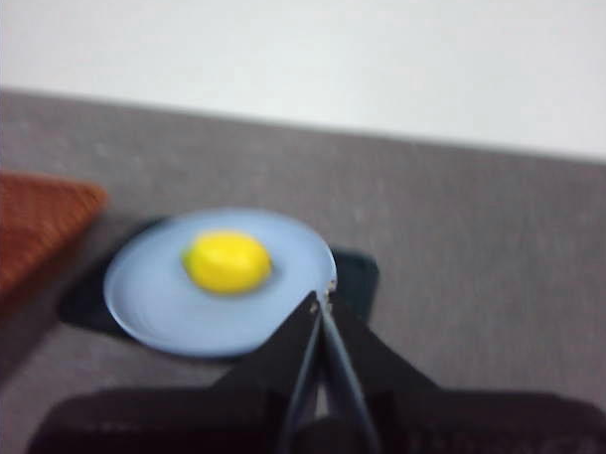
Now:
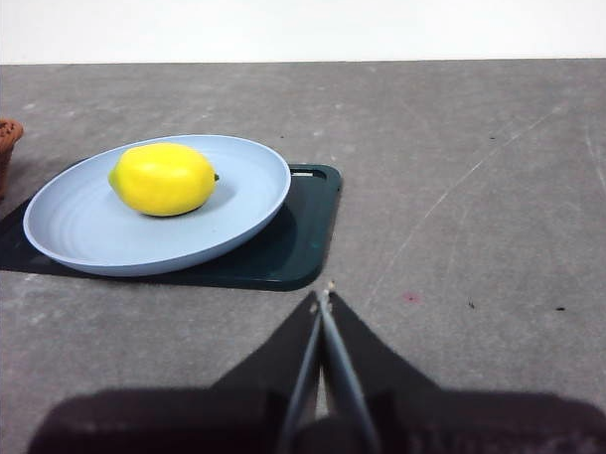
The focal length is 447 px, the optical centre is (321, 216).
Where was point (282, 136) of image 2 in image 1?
[327, 213]
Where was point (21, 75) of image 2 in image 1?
[93, 112]
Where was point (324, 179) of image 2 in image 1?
[363, 270]
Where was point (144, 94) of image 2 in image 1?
[204, 150]
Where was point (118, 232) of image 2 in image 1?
[182, 305]
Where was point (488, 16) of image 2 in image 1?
[528, 109]
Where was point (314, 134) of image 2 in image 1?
[356, 215]
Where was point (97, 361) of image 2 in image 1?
hidden
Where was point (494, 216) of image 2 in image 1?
[514, 330]
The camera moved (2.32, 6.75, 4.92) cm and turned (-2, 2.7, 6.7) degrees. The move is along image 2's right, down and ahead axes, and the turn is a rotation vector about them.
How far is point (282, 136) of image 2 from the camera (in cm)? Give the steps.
Same point in image 1: (327, 213)
Lens distortion: small
Corrected for the turn = (327, 213) rotated by (2, -2.7, -6.7) degrees = (305, 198)
Disparity in y = 198 - 136 = 62 px
Pixels from centre = 198 - 216 = -18 px
Depth = (focal length * move down - pixels from centre * move ahead) / disparity = (447 * 6.75 - (-18) * 4.92) / 62 = (3017.25 - (-88.56)) / 62 = 3105.81 / 62 = 50.1 cm
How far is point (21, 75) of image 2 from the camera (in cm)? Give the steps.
Same point in image 1: (93, 112)
Lens distortion: small
Corrected for the turn = (93, 112) rotated by (2, -2.7, -6.7) degrees = (52, 122)
Disparity in y = 122 - 75 = 47 px
Pixels from centre = 122 - 216 = -94 px
Depth = (focal length * move down - pixels from centre * move ahead) / disparity = (447 * 6.75 - (-94) * 4.92) / 47 = (3017.25 - (-462.48)) / 47 = 3479.73 / 47 = 74.0 cm
